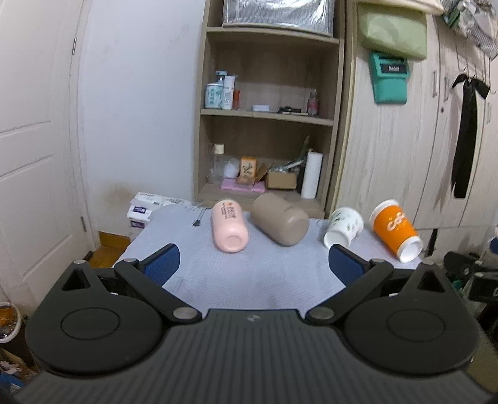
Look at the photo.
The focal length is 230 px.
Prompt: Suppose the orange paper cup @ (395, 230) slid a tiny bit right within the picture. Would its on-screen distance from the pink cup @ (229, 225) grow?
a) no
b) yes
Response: b

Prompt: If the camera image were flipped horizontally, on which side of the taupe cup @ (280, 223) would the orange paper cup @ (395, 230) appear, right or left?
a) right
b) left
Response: b

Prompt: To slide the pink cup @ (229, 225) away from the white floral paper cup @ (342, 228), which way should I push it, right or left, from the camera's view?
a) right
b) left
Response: b

